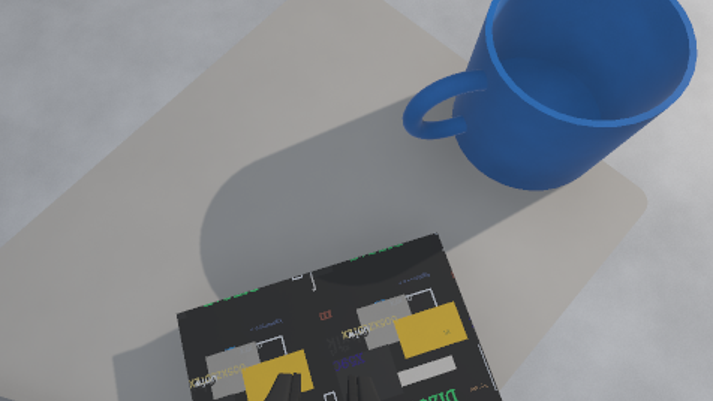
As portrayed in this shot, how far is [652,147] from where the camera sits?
11.33 inches

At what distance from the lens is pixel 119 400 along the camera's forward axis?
9.82 inches

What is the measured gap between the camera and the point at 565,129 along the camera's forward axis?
0.207 m

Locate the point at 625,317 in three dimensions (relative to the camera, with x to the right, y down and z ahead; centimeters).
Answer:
(13.9, 6.1, 26.0)

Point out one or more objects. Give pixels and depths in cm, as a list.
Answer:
- mug (569, 65): 29.3 cm

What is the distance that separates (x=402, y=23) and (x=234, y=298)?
0.667ft

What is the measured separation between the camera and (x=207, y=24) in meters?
0.317

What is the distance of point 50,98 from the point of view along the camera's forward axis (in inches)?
11.91

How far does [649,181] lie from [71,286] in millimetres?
333

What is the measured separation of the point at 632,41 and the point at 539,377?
0.579 feet

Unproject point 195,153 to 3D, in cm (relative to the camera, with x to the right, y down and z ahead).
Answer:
(-9.9, -2.9, 28.9)

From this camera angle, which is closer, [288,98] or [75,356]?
[75,356]

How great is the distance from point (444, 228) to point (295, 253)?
85 mm

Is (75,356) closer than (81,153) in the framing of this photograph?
Yes

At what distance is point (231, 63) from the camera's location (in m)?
0.307

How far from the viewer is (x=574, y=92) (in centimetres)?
29.4

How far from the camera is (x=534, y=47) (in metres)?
0.290
